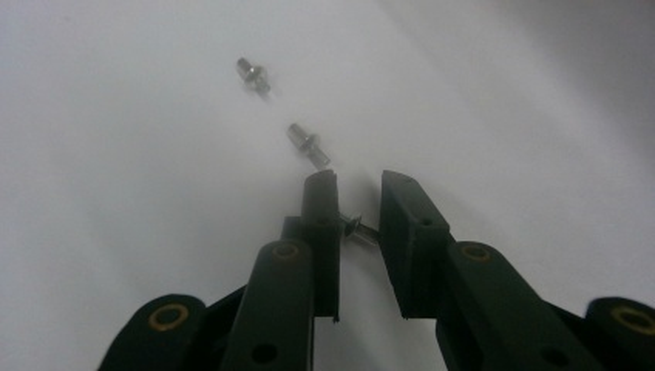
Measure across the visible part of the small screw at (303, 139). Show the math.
Real size ≈ 1.8 cm
Edges: (290, 126), (327, 163)
Size in the image = √((327 − 290)² + (163 − 126)²) = 52 px
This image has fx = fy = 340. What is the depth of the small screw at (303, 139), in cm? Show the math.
Distance = focal length × real size / size in the image = 340 × 1.8 / 52 = 11.8 cm
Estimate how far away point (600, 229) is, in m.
0.110
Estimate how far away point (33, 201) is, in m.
0.120
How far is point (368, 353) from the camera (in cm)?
10.7
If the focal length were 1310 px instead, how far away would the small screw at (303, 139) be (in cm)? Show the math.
Distance = focal length × real size / size in the image = 1310 × 1.8 / 52 = 45.3 cm
